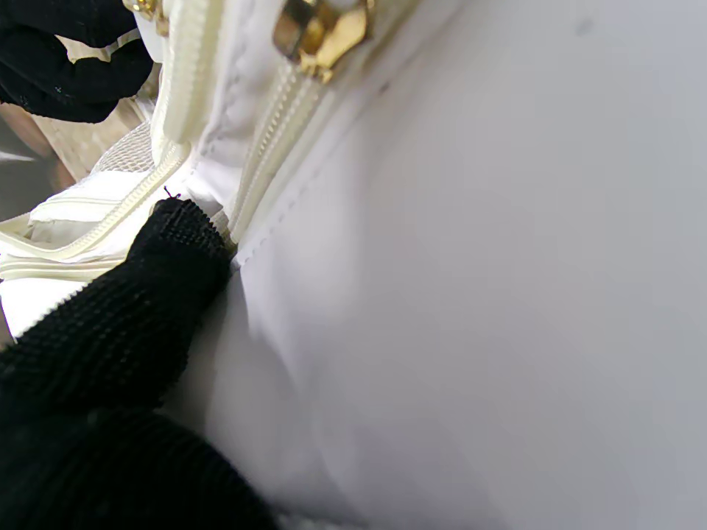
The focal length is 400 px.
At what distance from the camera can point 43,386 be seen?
0.050 m

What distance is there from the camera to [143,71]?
21.3cm

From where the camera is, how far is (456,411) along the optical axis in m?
0.061

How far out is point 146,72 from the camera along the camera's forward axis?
21.6 cm

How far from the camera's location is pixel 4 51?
0.178m

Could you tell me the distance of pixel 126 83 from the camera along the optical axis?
0.692 ft

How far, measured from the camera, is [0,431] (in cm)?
4.4

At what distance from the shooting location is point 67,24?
174mm
